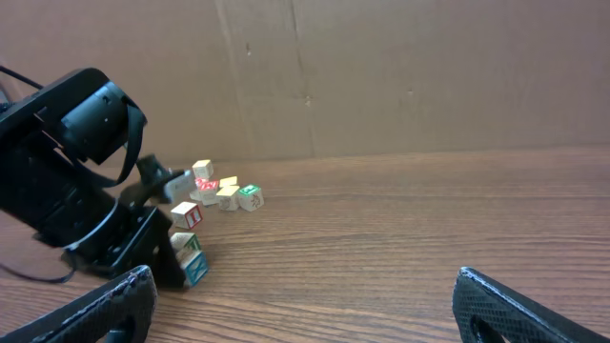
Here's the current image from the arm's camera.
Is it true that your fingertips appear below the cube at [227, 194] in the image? Yes.
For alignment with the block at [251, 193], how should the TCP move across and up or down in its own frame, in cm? Move the gripper 8 cm left and 17 cm down.
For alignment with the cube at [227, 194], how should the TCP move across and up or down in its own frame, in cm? To line the gripper up with the cube at [227, 194] in its own frame, it should move 12 cm left and 17 cm down.
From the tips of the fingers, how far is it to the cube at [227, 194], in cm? 42 cm, roughly.
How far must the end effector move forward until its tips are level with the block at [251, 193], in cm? Something like 36 cm.
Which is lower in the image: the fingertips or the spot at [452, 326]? In the image, the spot at [452, 326] appears lower than the fingertips.
